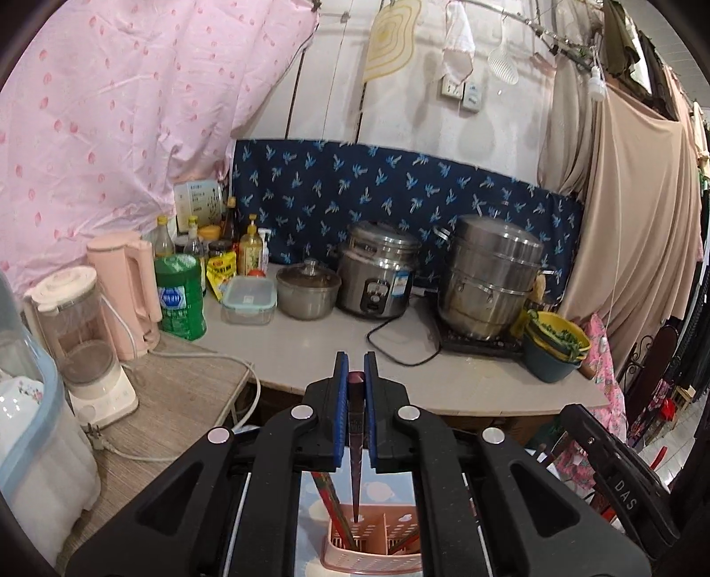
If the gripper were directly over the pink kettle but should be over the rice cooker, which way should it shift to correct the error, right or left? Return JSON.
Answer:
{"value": "right"}
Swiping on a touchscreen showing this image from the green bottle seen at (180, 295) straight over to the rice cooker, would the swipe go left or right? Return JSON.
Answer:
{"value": "right"}
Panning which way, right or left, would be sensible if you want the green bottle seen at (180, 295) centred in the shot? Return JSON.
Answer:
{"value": "left"}
